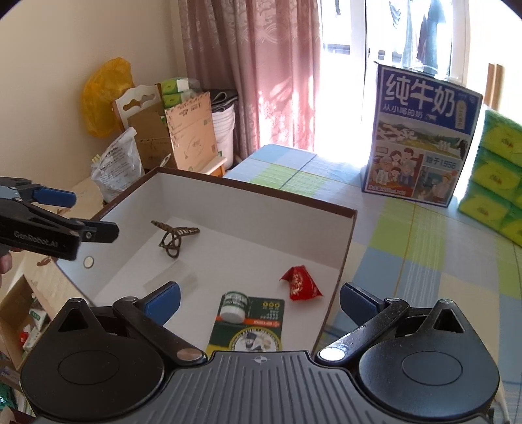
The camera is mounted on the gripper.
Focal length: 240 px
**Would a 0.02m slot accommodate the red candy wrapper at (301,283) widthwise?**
no

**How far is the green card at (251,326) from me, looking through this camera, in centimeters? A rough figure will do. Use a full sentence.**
Along the camera's viewing axis, the green card at (251,326) is 30cm out.

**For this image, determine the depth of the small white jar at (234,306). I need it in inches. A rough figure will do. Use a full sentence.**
From the lens, the small white jar at (234,306) is about 11in away.

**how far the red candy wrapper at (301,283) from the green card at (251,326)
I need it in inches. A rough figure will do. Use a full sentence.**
The straight-line distance between the red candy wrapper at (301,283) and the green card at (251,326) is 3in.

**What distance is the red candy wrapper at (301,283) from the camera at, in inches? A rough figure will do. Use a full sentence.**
The estimated depth of the red candy wrapper at (301,283) from the camera is 12in.

